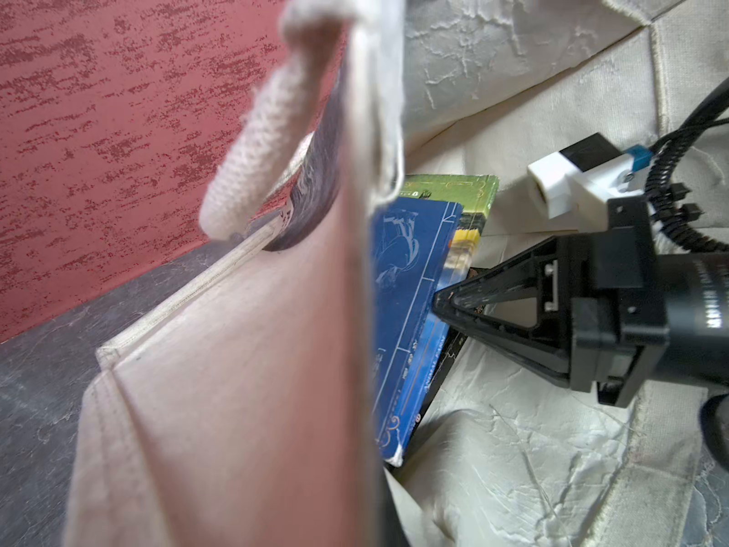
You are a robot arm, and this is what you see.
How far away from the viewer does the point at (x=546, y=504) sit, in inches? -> Roughly 9.0 inches.
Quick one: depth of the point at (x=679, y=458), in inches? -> 9.2 inches or so.
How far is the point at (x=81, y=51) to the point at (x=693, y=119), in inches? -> Roughly 22.5 inches.
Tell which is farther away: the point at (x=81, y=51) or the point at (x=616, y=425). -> the point at (x=81, y=51)
